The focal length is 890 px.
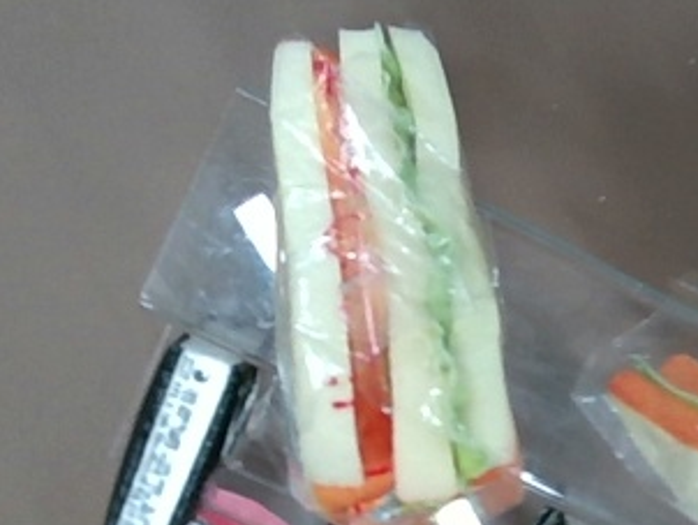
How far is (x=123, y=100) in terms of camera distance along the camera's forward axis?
1.446ft

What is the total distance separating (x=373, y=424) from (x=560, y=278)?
0.395ft

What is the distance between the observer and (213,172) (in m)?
0.291

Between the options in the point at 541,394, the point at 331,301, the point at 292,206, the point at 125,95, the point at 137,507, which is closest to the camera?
the point at 331,301

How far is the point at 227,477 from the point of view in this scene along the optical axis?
0.404 meters

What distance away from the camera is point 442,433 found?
181mm

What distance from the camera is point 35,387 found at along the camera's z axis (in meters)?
0.460

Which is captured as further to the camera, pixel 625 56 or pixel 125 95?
pixel 125 95

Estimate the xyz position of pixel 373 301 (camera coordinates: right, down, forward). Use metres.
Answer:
(0.006, 0.009, 0.202)

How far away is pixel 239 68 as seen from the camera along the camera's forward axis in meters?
0.434

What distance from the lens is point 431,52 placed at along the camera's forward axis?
26.5cm

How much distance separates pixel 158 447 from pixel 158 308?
4.9 centimetres

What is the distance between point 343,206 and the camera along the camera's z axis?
22.4 cm

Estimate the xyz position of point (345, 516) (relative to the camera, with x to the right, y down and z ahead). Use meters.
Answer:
(-0.001, 0.052, 0.179)

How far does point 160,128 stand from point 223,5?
0.064 metres

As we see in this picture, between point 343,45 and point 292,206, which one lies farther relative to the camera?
point 343,45

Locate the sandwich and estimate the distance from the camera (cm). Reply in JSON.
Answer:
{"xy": [387, 287], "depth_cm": 20.5}

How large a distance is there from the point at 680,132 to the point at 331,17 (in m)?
0.171
